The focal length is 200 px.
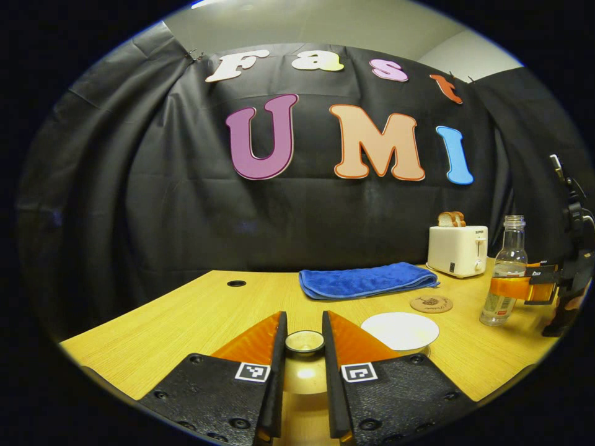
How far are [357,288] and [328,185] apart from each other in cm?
36.9

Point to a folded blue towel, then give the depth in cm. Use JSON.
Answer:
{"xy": [365, 280], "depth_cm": 41.9}

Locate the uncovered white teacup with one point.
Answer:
(400, 330)

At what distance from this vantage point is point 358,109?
0.588 metres

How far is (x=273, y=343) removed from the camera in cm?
9.5

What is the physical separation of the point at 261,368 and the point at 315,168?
2.002 feet

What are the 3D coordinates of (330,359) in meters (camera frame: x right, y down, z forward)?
(0.016, 0.076, 0.075)

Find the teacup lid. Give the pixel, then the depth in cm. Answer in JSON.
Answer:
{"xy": [305, 342], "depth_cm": 10.1}

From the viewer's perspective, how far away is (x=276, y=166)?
576mm

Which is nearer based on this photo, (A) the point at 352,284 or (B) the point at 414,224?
(A) the point at 352,284

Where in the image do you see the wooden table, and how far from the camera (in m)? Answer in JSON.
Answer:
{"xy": [188, 316], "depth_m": 0.272}

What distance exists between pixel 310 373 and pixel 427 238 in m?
0.687

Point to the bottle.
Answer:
[506,272]

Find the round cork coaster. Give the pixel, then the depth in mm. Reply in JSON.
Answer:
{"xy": [431, 304], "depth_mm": 278}

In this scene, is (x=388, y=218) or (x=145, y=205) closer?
(x=145, y=205)

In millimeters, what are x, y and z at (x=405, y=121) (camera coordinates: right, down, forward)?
(403, -442, 583)

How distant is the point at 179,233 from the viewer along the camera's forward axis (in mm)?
560

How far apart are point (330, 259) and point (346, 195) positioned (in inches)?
9.51

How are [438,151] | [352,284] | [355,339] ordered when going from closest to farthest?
[355,339] < [352,284] < [438,151]

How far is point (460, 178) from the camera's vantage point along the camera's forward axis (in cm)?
56.7

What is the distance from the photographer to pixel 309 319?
294 mm

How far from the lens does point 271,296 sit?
412mm

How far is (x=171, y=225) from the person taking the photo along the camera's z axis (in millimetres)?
540
